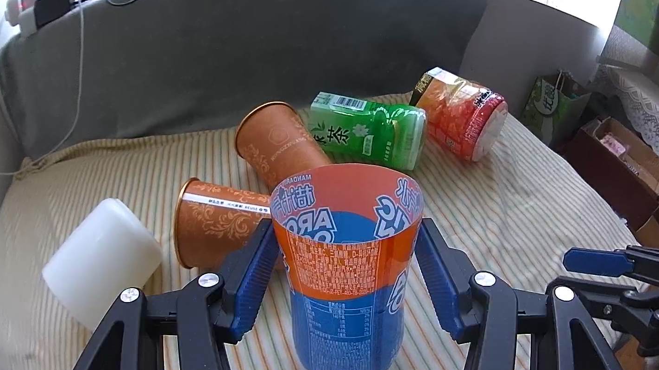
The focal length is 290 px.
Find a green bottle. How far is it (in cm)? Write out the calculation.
Position in the image: (381, 134)
Endpoints: (309, 116), (423, 141)
Span in the image = √((423 - 309)² + (141 - 116)²) = 117 px
Actual span ≈ 11.7 cm
Depth = focal length × actual span / span in the image = 290 × 11.7 / 117 = 29.0 cm
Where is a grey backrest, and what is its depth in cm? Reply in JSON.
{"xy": [219, 40], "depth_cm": 32.1}
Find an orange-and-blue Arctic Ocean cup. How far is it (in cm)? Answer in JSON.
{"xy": [346, 224], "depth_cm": 10.8}
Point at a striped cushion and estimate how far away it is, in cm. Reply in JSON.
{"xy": [515, 209], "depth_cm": 26.4}
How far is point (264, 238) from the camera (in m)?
0.103
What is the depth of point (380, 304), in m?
0.098
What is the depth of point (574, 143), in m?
0.567
